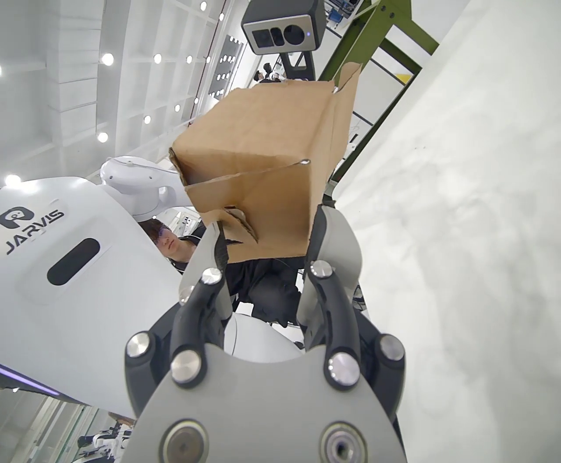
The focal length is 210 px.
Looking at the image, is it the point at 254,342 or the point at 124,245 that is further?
the point at 254,342

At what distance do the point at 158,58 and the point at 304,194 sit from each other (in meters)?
6.169

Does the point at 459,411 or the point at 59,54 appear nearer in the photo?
the point at 459,411

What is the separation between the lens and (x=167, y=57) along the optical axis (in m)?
4.644

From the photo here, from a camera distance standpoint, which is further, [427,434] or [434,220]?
[434,220]

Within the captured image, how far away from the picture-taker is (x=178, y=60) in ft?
16.447

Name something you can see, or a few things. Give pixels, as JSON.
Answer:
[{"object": "carton", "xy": [264, 144]}]

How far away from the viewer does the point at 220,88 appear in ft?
20.511

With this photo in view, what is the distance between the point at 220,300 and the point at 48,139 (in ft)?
16.504

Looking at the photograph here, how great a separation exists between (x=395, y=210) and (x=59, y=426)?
19.151 ft

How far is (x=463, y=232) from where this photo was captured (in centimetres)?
26.4

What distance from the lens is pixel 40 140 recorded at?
3.134 metres

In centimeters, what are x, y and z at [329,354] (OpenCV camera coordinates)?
(1.8, 3.9, 6.1)

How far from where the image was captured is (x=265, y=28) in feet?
0.485

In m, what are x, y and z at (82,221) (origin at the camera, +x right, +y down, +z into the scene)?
(-0.240, -0.004, 0.265)

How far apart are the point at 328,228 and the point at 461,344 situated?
0.870 feet

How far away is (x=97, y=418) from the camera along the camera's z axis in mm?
3433

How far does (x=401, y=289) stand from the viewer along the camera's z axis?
0.325 m
